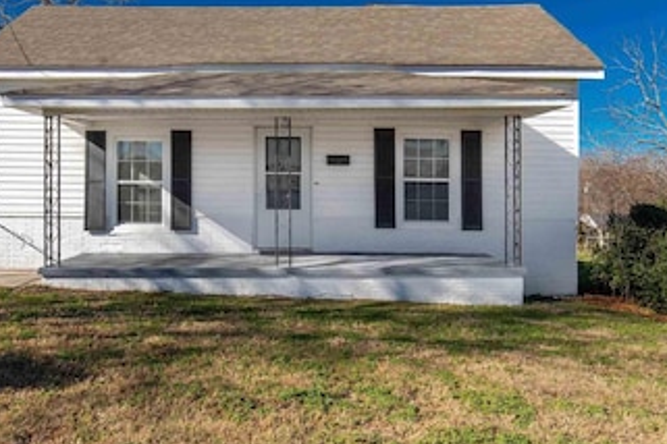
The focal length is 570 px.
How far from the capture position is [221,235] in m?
9.86

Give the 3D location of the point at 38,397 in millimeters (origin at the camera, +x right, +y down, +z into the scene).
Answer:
(-2156, 1271, 4020)

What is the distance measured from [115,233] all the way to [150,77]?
9.10 ft

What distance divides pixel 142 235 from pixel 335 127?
12.7 ft

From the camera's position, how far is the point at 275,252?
967 centimetres

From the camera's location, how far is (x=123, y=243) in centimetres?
966

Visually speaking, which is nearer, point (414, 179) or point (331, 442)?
point (331, 442)

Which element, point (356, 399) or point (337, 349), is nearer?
point (356, 399)

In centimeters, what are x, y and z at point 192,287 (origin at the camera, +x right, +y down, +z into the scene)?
(-211, 95, 826)

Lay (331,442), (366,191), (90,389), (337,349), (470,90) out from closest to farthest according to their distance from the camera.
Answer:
(331,442) < (90,389) < (337,349) < (470,90) < (366,191)

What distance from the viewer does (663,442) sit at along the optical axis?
3813 millimetres

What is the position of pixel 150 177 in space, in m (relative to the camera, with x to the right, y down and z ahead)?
(-3.24, -0.80, 9.74)

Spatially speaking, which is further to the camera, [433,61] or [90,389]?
[433,61]

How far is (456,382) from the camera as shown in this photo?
192 inches

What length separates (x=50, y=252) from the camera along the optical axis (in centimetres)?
931

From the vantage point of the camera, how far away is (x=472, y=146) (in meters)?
9.96

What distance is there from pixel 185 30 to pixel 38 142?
381 cm

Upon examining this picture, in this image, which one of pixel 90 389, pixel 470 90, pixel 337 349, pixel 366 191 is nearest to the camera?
pixel 90 389

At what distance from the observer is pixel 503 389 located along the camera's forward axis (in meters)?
4.76

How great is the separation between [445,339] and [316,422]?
9.09 feet

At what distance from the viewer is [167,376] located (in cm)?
466

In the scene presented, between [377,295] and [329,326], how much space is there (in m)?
1.99

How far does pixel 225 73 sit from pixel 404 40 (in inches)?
143
